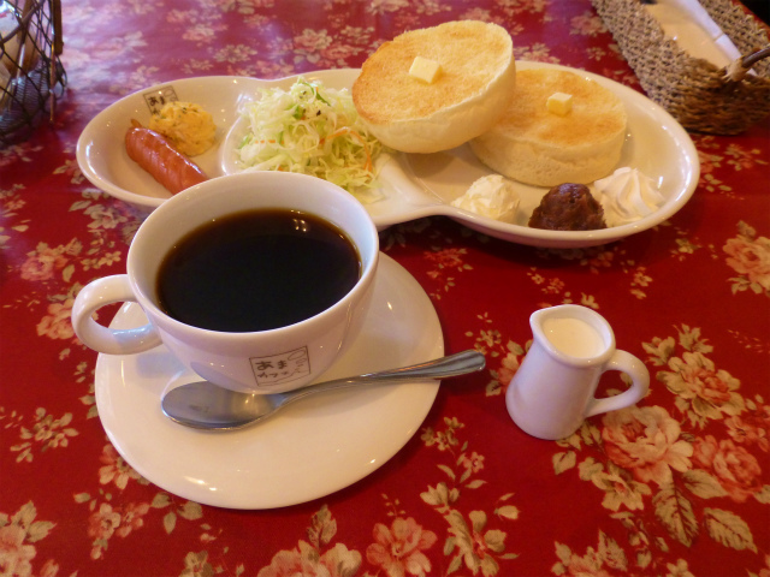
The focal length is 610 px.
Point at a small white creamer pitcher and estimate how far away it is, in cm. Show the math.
Pixel: (569, 373)
Edges: (521, 428), (609, 325)
Size in the image = √((609 − 521)² + (428 − 325)²) = 135 px
Physical size ≈ 5.2 cm
Distance = focal length × physical size ÷ size in the image = 610 × 5.2 ÷ 135 = 23.5 cm
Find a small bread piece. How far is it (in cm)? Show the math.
Pixel: (443, 96)
Edges: (361, 118), (513, 54)
Size in the image = √((513 − 361)² + (118 − 54)²) = 165 px
Physical size ≈ 9.9 cm
Distance = focal length × physical size ÷ size in the image = 610 × 9.9 ÷ 165 = 36.6 cm
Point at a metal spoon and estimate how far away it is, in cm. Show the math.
Pixel: (265, 405)
Edges: (164, 412), (484, 362)
Size in the image = √((484 − 164)² + (412 − 362)²) = 324 px
Physical size ≈ 12.5 cm
Distance = focal length × physical size ÷ size in the image = 610 × 12.5 ÷ 324 = 23.5 cm
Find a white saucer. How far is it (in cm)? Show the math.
Pixel: (290, 435)
Edges: (119, 452), (437, 382)
Size in the image = √((437 − 119)² + (452 − 382)²) = 326 px
Physical size ≈ 12.3 cm
Distance = focal length × physical size ÷ size in the image = 610 × 12.3 ÷ 326 = 23.0 cm
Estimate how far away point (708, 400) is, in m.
0.268
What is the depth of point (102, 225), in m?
0.357
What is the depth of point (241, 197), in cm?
25.4
